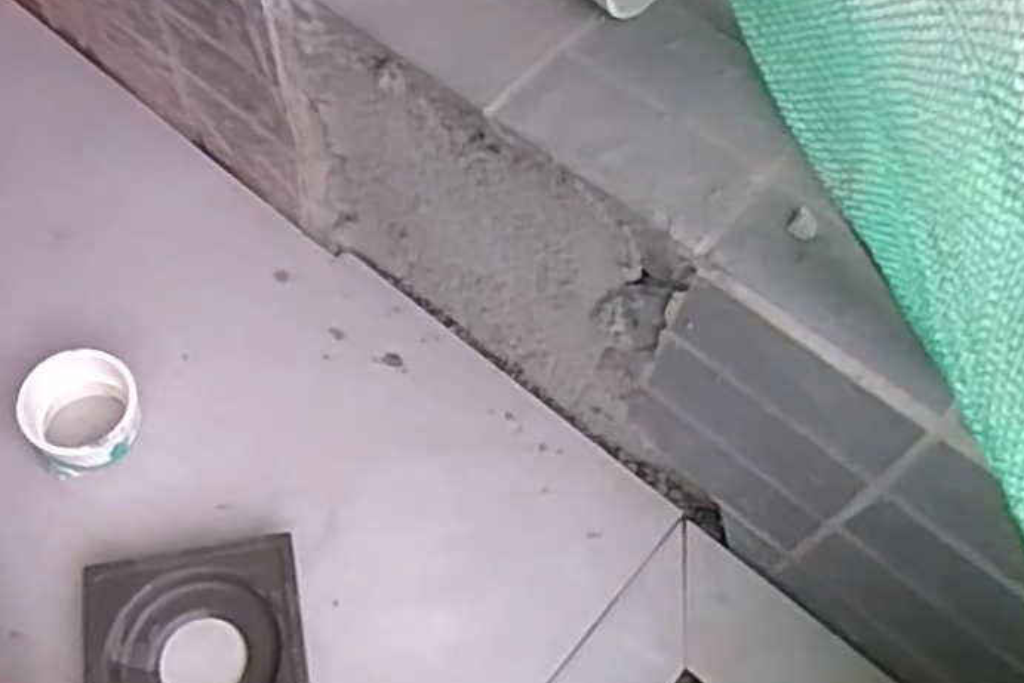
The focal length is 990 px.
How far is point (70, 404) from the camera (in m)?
0.480
